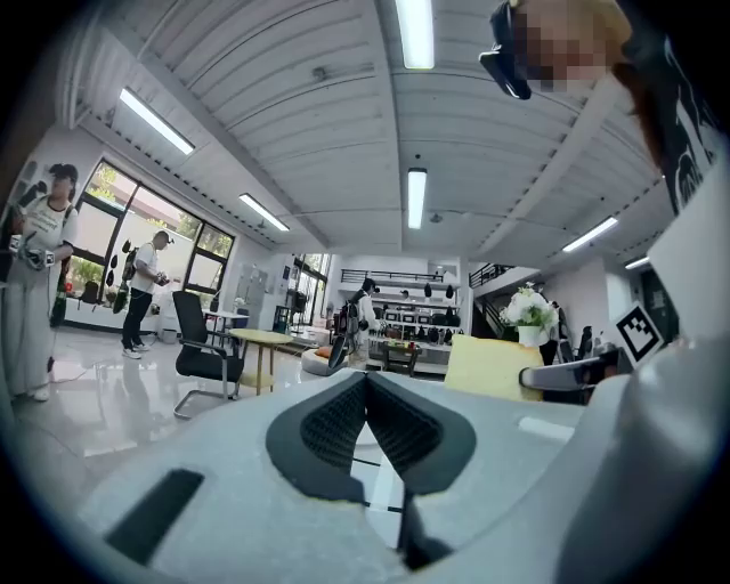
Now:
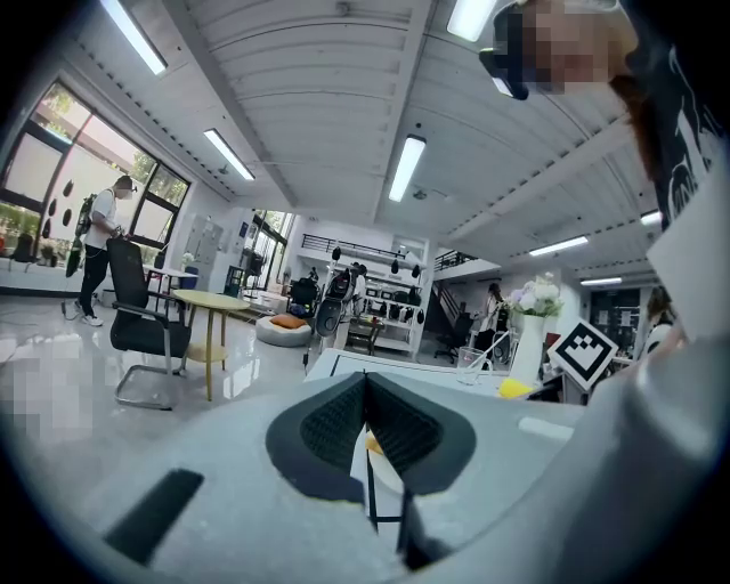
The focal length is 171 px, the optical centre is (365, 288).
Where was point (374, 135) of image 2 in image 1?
[382, 174]
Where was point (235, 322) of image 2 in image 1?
[283, 355]
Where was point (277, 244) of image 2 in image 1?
[318, 282]
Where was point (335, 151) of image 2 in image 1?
[353, 195]
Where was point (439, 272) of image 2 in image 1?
[480, 287]
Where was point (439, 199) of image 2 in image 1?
[457, 217]
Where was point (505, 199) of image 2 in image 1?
[522, 201]
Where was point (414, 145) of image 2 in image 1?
[417, 176]
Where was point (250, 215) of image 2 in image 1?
[291, 259]
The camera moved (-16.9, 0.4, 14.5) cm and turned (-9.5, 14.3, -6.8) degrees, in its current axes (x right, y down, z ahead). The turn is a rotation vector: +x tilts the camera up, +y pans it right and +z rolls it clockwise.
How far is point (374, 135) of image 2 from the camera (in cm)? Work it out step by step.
Same point in image 1: (382, 174)
Lens distortion: too large to triangulate
Depth: about 168.9 cm
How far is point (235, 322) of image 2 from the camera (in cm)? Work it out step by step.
Same point in image 1: (283, 355)
Lens distortion: too large to triangulate
Depth: about 290.9 cm
